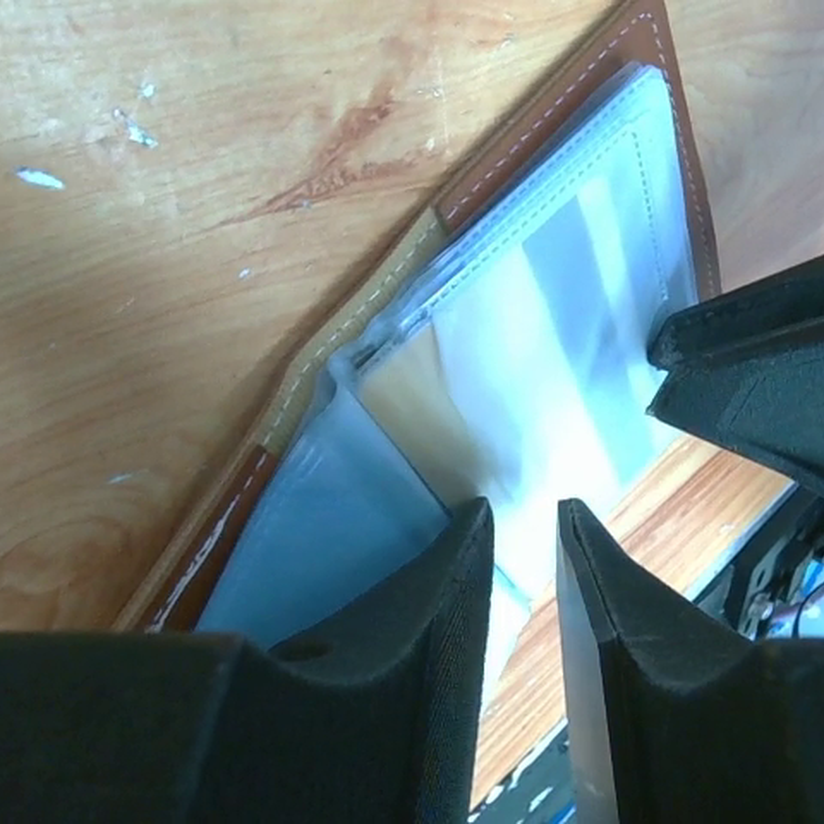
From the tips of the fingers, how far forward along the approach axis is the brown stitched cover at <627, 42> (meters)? 0.053 metres
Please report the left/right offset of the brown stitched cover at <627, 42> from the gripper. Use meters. 0.018 metres right
